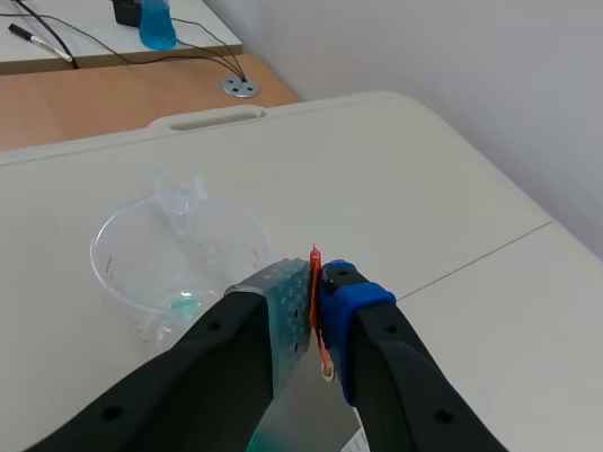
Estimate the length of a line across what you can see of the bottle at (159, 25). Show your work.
True size ≈ 6.0 cm
Edges: (140, 25), (171, 25)
Apparent size = 171 − 140 = 31 px
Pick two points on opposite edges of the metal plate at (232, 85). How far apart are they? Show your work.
True size ≈ 7.5 cm
Edges: (221, 82), (258, 91)
Apparent size = √((258 − 221)² + (91 − 82)²) = 38 px
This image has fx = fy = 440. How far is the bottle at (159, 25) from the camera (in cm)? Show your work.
Distance from the camera = focal length × true size / apparent size = 440 × 6.0 / 31 = 85.2 cm
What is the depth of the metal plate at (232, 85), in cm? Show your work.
Distance from the camera = focal length × true size / apparent size = 440 × 7.5 / 38 = 86.8 cm
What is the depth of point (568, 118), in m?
0.52
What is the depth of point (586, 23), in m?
0.47
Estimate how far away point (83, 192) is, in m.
0.36
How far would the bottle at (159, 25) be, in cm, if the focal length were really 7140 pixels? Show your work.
Distance from the camera = focal length × true size / apparent size = 7140 × 6.0 / 31 = 1381.9 cm
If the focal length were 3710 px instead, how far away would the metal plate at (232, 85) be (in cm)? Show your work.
Distance from the camera = focal length × true size / apparent size = 3710 × 7.5 / 38 = 732.2 cm
